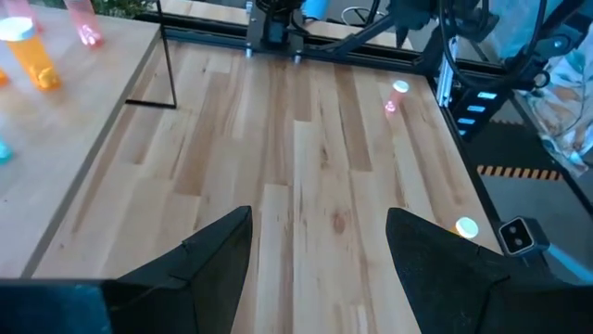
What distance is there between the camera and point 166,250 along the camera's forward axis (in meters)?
0.371

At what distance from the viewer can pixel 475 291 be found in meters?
0.063

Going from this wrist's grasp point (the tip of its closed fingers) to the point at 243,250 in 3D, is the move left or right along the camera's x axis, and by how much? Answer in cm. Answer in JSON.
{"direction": "left", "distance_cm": 2.7}

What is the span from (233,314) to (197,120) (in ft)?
1.543

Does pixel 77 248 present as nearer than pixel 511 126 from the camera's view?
Yes

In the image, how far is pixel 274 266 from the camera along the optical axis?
1.255ft

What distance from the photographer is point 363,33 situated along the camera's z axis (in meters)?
0.640

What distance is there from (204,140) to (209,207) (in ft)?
0.410

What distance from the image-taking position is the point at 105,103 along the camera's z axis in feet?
0.990

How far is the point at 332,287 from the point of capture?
380 mm

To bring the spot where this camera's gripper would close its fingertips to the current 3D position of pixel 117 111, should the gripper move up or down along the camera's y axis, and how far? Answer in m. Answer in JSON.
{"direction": "up", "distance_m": 0.079}

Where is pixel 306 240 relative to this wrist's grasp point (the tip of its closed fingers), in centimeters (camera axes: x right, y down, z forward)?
(0.1, 7.8, 30.3)

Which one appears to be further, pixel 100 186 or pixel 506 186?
pixel 506 186

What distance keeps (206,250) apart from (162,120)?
0.485 meters

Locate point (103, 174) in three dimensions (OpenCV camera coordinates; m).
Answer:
(-0.274, 0.007, 0.418)

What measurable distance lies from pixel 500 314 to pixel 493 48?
93.5 cm

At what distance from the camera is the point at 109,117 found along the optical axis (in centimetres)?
29.4

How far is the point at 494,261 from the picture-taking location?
68mm

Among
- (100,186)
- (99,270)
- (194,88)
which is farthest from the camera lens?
(194,88)

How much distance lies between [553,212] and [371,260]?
1.853 meters

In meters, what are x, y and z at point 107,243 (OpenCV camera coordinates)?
(-0.232, 0.090, 0.363)

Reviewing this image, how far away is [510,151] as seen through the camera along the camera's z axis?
1901 millimetres

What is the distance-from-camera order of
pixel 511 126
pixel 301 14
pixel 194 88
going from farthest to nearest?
1. pixel 511 126
2. pixel 301 14
3. pixel 194 88

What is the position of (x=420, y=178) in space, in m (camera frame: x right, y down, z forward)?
(0.210, 0.016, 0.516)

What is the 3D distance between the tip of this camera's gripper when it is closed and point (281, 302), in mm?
287

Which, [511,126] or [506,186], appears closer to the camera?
[506,186]

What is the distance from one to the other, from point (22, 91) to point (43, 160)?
99mm
